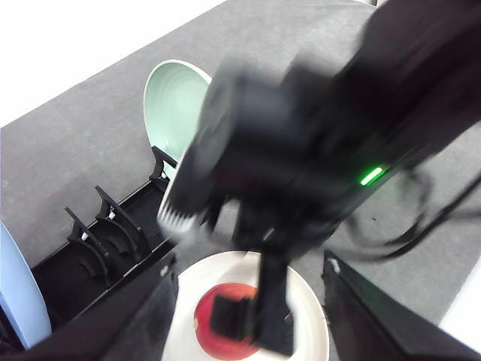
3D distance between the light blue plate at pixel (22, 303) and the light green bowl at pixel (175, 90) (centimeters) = 31.4
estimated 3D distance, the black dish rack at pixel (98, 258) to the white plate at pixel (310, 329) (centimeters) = 28.3
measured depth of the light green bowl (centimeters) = 48.5
